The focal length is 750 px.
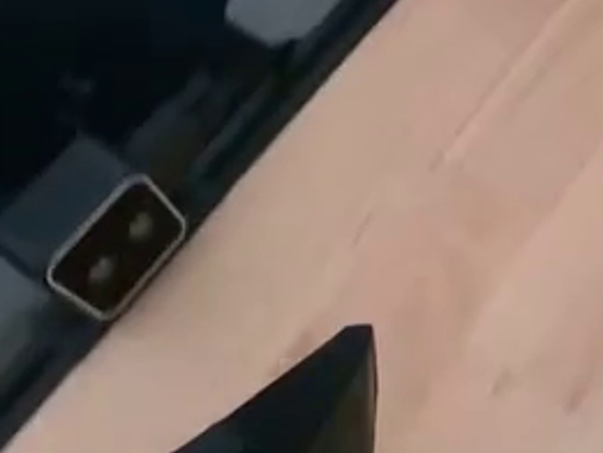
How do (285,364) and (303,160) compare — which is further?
(303,160)

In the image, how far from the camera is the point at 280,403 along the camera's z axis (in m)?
0.08

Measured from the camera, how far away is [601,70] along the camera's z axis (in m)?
0.29

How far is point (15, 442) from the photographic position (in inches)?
10.96

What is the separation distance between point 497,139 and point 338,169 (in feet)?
0.21

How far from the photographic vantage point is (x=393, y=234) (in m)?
0.28

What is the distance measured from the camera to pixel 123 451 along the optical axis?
269mm

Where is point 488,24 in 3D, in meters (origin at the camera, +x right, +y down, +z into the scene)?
(0.079, -0.085, 0.305)

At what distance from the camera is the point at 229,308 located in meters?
0.28

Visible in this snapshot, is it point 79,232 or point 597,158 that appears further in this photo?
point 597,158

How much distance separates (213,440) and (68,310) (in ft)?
0.72

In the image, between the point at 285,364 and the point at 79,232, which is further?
the point at 285,364

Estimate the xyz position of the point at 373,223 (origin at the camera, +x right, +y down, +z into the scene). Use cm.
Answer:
(2.8, -0.1, 28.2)

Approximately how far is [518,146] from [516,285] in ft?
0.18

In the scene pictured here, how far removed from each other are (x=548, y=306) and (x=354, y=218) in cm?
7.9

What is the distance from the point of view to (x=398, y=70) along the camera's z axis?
30.5cm

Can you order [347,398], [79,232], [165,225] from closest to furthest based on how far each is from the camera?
[347,398], [79,232], [165,225]

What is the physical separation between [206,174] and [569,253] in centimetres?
13.9

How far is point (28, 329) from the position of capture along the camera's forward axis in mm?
293

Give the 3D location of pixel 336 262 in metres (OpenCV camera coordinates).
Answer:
(0.014, 0.013, 0.279)

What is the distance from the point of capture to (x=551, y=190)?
27.2 cm

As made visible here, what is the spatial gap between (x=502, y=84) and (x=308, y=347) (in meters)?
0.13

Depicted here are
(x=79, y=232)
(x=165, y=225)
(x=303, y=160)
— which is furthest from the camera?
(x=303, y=160)
